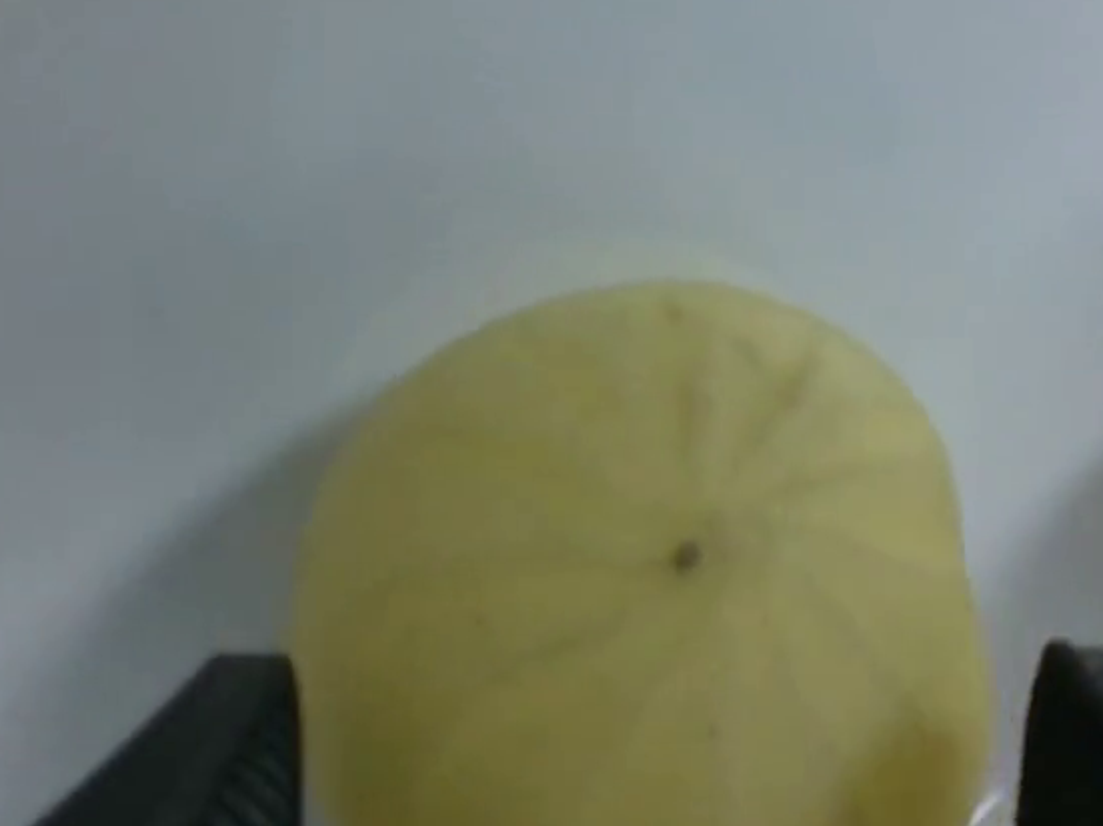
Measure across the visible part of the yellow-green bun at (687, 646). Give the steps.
Physical size ≈ 4.8 cm
Endpoints: (285, 646), (983, 646)
Apparent size = 983 - 285 = 698 px
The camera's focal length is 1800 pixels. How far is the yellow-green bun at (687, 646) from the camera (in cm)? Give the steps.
Distance = focal length · physical size / apparent size = 1800 · 4.8 / 698 = 12.4 cm
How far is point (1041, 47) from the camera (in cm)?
15.3
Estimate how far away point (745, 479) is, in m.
0.117
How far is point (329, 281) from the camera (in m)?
0.147
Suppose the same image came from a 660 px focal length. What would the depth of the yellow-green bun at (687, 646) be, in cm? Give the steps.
Distance = focal length · physical size / apparent size = 660 · 4.8 / 698 = 4.5 cm
